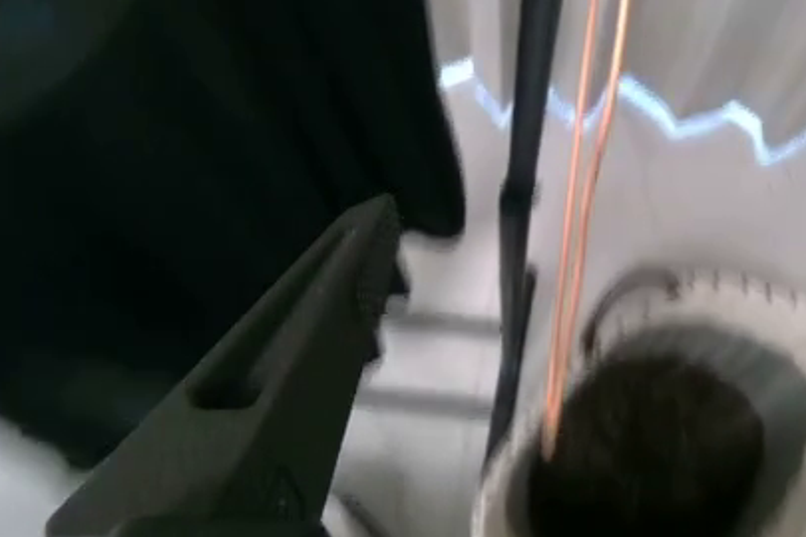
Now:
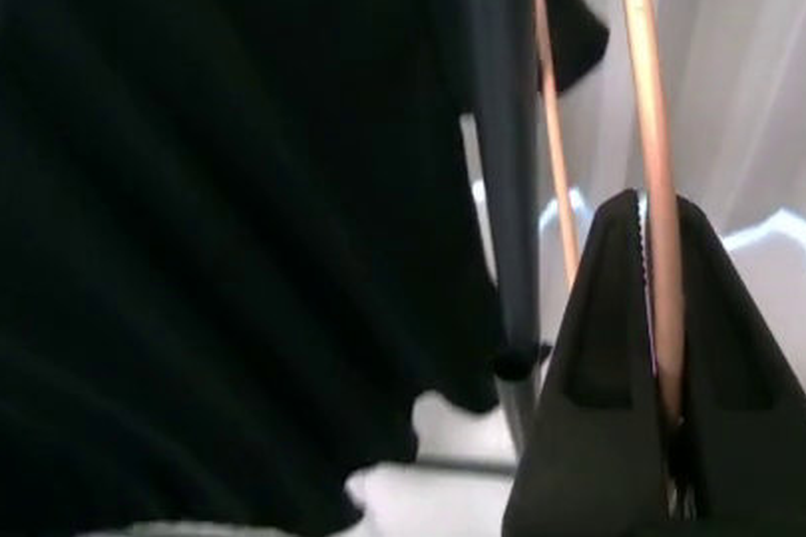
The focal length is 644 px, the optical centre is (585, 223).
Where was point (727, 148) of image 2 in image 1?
[686, 41]
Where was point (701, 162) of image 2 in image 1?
[663, 56]
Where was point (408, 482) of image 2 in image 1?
[390, 329]
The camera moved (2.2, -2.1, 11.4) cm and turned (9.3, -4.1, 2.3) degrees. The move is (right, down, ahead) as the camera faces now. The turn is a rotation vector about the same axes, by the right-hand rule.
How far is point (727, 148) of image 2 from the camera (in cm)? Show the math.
In image 1: (686, 41)
Lens distortion: small
Corrected for the turn = (686, 41) rotated by (-9.3, 4.1, -2.3) degrees = (725, 144)
Parallax in y = 144 − 148 = -4 px, too small to triangulate
Depth by eye ≈ 105.8 cm
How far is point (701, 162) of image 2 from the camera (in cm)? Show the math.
In image 1: (663, 56)
Lens distortion: small
Corrected for the turn = (663, 56) rotated by (-9.3, 4.1, -2.3) degrees = (703, 159)
Parallax in y = 159 − 162 = -3 px, too small to triangulate
Depth by eye ≈ 110.6 cm
